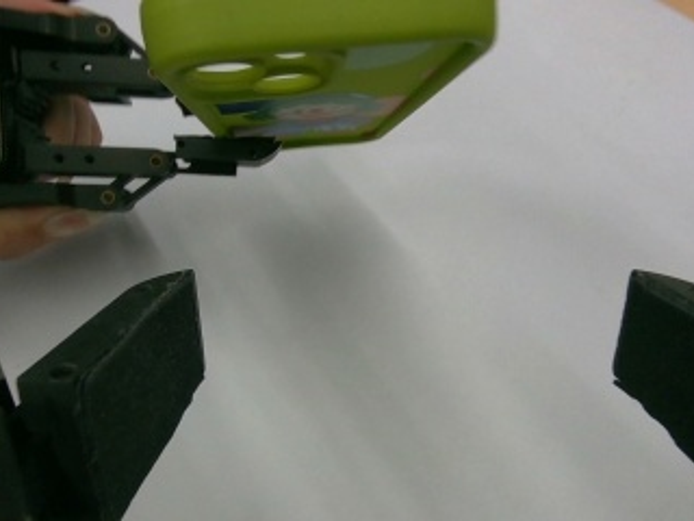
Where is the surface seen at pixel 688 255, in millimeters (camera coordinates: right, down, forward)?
(190, -3, 252)

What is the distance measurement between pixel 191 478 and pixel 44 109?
0.174m

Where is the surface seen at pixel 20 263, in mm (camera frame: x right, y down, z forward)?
(-196, 2, 290)

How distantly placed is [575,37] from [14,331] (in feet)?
1.360

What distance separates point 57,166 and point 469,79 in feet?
0.861

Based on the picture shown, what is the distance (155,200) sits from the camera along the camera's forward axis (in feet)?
0.993

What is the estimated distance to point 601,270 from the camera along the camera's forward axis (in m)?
0.253

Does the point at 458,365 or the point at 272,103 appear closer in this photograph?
the point at 272,103

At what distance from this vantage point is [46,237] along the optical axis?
0.603 feet

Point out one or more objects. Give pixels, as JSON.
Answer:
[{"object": "case", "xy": [317, 53]}]

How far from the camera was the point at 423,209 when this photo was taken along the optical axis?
282 millimetres

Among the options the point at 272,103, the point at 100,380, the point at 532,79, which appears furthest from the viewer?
the point at 532,79

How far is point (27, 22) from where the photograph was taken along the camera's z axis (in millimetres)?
168

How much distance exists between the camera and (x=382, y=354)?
244 millimetres

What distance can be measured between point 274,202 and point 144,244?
8.2 centimetres

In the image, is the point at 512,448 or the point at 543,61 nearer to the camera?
the point at 512,448

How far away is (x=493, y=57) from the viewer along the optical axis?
13.22 inches

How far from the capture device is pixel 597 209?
0.271 meters
